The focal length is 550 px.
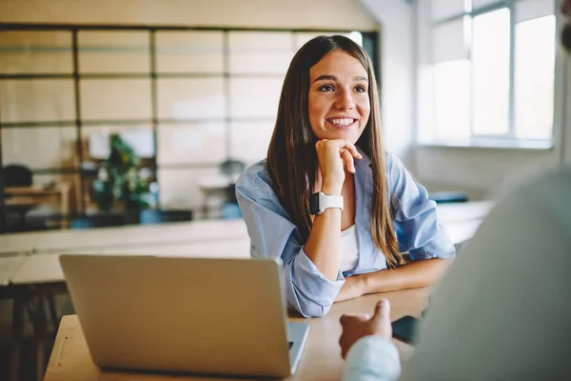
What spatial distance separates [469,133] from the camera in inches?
245

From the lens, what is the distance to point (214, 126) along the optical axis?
7332mm

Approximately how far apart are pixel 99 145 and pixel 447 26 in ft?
15.2

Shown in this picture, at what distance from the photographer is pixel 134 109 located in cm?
709

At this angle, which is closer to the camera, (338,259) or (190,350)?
(190,350)

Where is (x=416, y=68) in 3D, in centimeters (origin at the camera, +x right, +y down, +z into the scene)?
(178, -167, 743)

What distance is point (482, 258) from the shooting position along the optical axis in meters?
0.50

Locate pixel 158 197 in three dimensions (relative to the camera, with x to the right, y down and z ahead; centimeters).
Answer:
(-168, 9, 721)

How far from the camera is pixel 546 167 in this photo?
487 mm

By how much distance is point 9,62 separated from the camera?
6.77 m

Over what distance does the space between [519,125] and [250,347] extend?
5.16 metres

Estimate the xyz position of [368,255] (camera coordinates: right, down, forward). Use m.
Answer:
(0.23, 0.18, 1.52)

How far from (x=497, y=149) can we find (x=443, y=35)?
200 cm

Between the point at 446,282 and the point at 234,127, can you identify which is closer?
the point at 446,282

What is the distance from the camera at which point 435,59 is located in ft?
23.1

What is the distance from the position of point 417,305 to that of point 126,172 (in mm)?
6291

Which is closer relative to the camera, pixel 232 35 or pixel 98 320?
pixel 98 320

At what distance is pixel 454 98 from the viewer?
6.61 meters

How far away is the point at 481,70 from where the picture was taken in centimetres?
588

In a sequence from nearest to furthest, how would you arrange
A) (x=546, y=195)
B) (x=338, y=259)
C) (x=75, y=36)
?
(x=546, y=195) → (x=338, y=259) → (x=75, y=36)

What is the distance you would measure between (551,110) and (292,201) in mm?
4162

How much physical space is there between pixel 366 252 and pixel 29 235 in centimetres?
260

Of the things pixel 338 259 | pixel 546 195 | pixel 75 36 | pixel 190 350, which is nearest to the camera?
pixel 546 195
